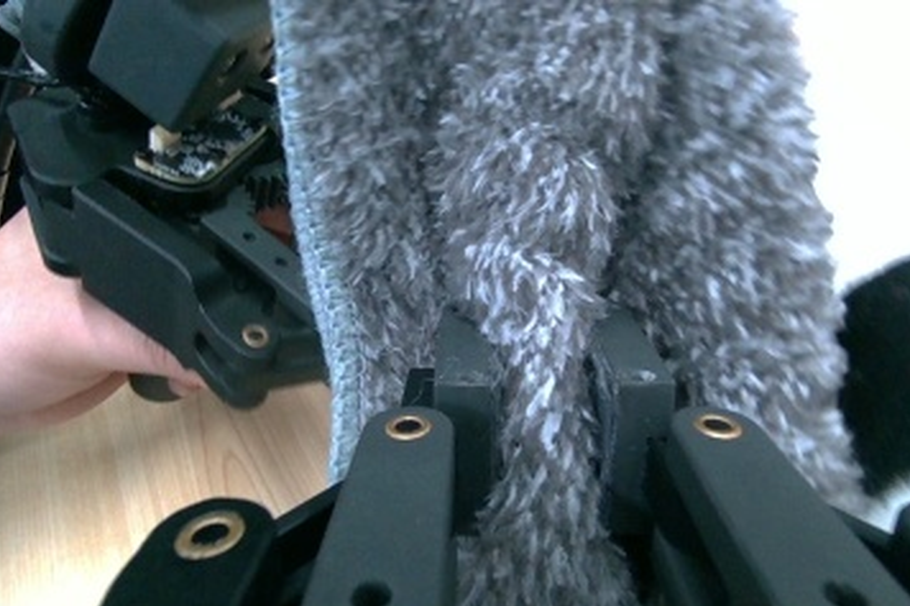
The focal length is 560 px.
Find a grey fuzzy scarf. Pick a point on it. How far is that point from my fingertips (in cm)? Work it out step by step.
Where the fingertips would meet: pixel (528, 339), depth: about 11.2 cm
Grey fuzzy scarf: pixel (558, 193), depth: about 8.9 cm
Ahead = object depth - fingertip depth = 8.9 - 11.2 = -2.3 cm
Right of the fingertips: about 0.3 cm
Down from the fingertips: about -2.5 cm
Total distance = sqrt(ahead^2 + right^2 + down^2) = sqrt((-2.3)^2 + 0.3^2 + (-2.5)^2) = 3.4 cm
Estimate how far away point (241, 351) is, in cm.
10.8
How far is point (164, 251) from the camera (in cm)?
11.0
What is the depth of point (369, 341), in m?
0.09
